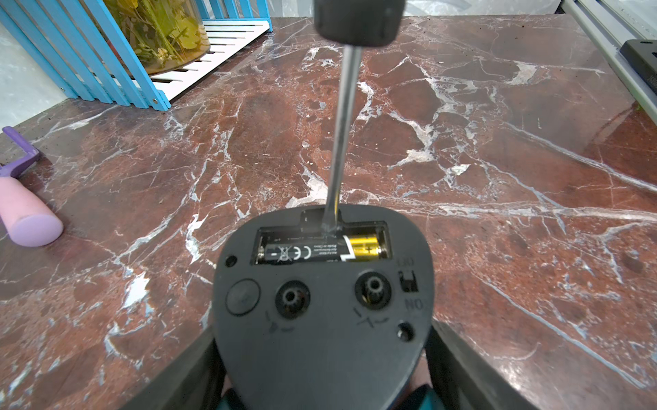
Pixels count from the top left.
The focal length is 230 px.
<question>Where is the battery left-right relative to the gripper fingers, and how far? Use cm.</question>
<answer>right: 0.7 cm</answer>
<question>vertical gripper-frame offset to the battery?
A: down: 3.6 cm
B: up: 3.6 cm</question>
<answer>B</answer>
